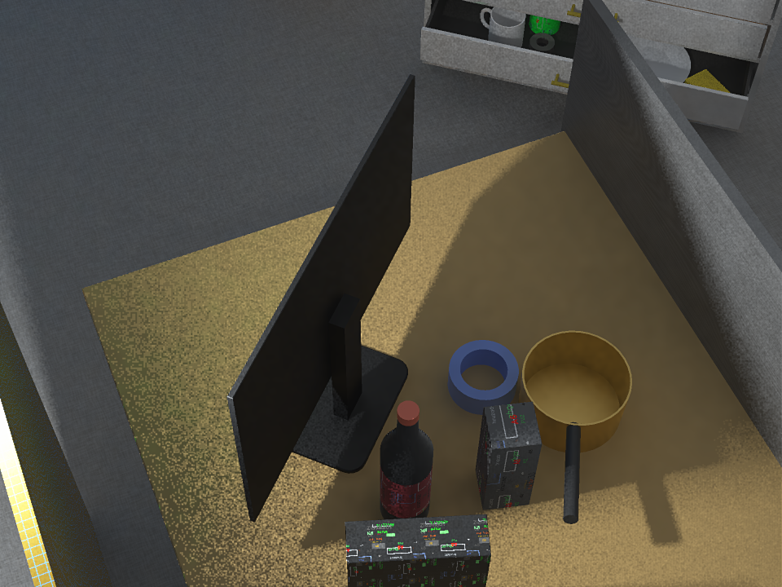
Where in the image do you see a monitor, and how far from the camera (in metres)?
(330, 330), 1.938 metres

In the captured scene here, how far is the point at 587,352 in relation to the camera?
2174 millimetres

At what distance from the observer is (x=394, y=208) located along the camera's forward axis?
6.799ft

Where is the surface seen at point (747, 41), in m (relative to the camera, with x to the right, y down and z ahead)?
(0.874, -0.616, 3.315)

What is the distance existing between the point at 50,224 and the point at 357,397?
1526mm

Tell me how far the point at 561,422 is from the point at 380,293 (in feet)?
1.36

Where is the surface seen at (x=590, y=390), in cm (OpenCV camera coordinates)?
(32.2, 15.6, 218.2)

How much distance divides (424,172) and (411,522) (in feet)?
6.04

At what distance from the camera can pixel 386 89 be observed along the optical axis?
3.67 metres

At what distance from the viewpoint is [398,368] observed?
7.203ft

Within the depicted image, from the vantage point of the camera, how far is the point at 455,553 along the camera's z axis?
5.729 ft

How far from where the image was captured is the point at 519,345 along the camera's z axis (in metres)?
2.23

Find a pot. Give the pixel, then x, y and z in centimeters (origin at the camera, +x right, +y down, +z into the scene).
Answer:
[577,395], at (30.0, 16.3, 217.7)

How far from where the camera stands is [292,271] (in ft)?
7.59

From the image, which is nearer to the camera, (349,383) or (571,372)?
(349,383)

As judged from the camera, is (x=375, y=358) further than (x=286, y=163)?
No

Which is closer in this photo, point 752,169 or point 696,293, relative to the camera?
point 696,293

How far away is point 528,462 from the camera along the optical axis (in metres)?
1.95

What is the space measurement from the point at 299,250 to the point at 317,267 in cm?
56.4
